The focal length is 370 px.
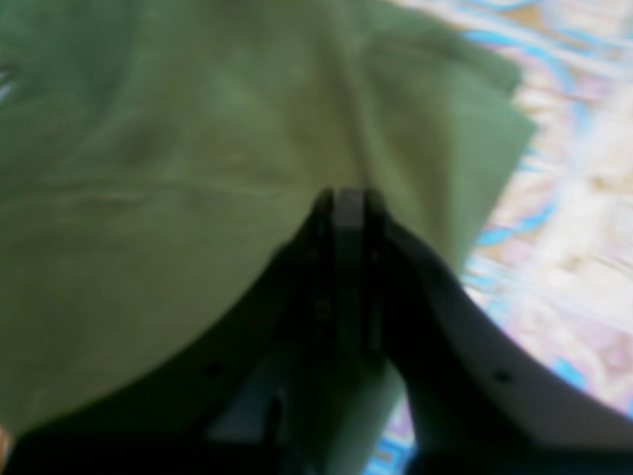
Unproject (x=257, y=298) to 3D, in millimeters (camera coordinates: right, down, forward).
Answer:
(-12, 12, 77)

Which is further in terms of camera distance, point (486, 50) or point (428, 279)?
point (486, 50)

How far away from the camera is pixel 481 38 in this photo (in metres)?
0.136

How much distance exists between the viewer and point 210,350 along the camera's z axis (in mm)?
64

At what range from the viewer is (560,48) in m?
0.131

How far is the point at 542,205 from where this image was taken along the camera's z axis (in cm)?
12.9

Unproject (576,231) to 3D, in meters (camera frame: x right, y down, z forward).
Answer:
(0.096, -0.002, 0.126)

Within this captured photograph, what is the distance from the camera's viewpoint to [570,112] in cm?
12.9

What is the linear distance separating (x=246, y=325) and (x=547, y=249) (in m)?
0.115

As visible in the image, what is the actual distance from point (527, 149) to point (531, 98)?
2.0 centimetres

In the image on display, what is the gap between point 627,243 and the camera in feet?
0.404

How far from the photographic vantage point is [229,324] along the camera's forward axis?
0.070 metres

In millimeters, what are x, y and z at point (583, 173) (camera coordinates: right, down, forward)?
(99, -24, 127)

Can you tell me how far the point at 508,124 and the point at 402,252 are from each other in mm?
85

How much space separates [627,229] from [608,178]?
20 millimetres

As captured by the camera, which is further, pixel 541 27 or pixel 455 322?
pixel 541 27

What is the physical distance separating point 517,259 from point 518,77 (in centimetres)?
6.9

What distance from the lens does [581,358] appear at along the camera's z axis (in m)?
0.124

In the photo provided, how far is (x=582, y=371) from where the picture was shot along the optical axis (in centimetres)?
12.3

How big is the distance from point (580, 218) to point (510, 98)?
52 mm

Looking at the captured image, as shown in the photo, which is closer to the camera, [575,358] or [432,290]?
[432,290]
